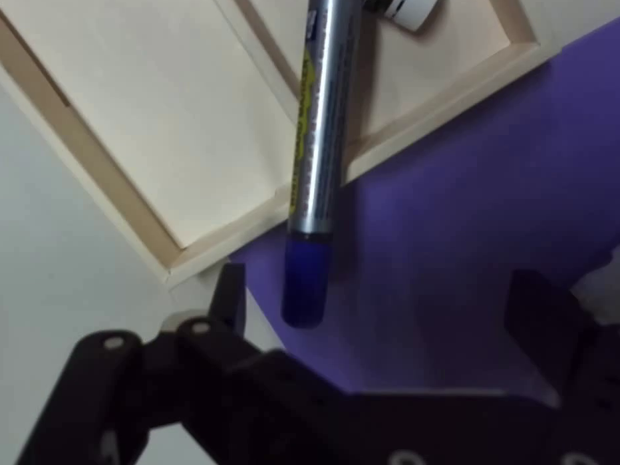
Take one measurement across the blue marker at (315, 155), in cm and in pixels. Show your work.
Real span ≈ 1.8 cm
Opposite edges: (294, 153), (342, 158)
Apparent span = √((342 − 294)² + (158 − 153)²) = 48 px
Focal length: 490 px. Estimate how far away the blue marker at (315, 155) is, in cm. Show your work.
Distance = focal length × real span ÷ apparent span = 490 × 1.8 ÷ 48 = 18.4 cm
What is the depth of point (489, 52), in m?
0.197
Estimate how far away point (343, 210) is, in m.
0.224
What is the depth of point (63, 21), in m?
0.201
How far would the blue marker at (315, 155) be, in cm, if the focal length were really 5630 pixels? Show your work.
Distance = focal length × real span ÷ apparent span = 5630 × 1.8 ÷ 48 = 211.1 cm
